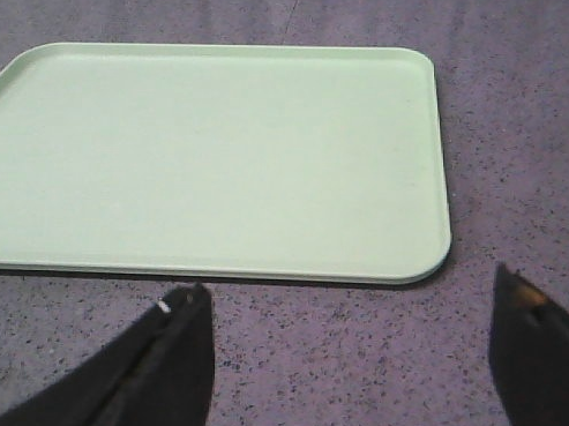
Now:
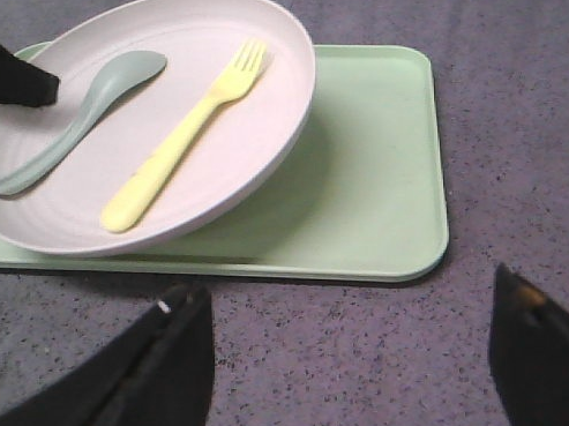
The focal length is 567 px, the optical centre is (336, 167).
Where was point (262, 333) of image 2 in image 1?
[266, 334]
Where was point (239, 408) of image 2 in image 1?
[244, 409]
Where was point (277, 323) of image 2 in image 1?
[281, 325]
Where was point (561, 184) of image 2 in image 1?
[564, 185]
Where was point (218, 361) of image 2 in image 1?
[223, 363]
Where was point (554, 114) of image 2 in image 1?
[557, 116]
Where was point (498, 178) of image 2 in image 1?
[501, 180]
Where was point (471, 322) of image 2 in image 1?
[475, 324]
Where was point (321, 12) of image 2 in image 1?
[324, 13]
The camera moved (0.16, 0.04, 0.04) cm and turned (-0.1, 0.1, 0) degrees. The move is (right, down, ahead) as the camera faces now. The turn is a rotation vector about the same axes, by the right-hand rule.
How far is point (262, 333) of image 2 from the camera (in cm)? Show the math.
In image 1: (266, 334)
Lens distortion: small
Corrected for the turn = (266, 334) rotated by (0.1, -0.1, 0) degrees = (265, 333)
Shift in x = 265 - 262 = 3 px, too small to triangulate
Estimated depth ≈ 30.3 cm
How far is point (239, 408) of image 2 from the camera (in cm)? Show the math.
In image 1: (244, 409)
Lens distortion: small
Corrected for the turn = (244, 409) rotated by (0.1, -0.1, 0) degrees = (243, 408)
Shift in x = 243 - 239 = 4 px, too small to triangulate
Estimated depth ≈ 27.2 cm
